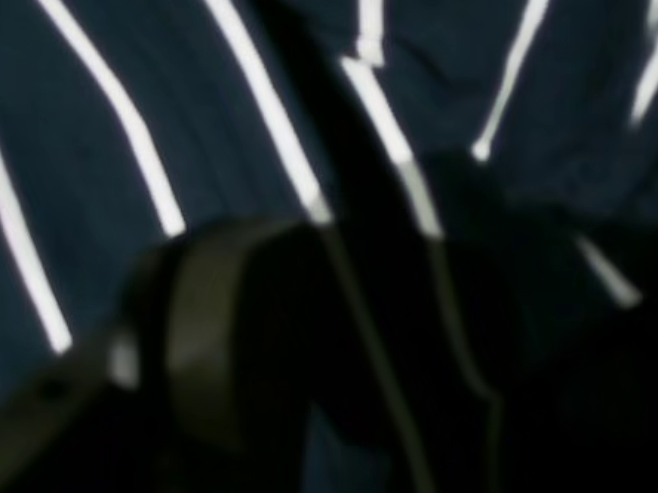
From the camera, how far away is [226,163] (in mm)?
147

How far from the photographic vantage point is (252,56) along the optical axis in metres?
0.140

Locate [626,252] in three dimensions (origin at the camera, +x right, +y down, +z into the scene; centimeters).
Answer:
(3.7, 0.1, 9.7)

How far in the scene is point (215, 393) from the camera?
8.5 centimetres

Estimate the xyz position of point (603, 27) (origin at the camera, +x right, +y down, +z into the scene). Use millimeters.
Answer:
(36, -29, 105)

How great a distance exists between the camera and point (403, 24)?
126 millimetres

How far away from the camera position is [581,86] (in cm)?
10.8

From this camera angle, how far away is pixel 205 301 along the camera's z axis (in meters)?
0.088

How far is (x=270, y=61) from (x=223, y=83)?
0.40 inches

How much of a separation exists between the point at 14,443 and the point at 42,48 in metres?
0.110

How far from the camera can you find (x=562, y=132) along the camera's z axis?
0.361 feet

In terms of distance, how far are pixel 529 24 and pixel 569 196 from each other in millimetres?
25

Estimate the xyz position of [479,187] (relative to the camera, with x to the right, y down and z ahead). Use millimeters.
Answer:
(22, -8, 116)

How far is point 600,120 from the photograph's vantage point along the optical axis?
0.350ft

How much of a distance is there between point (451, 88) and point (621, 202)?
0.107ft

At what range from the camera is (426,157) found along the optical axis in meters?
0.125
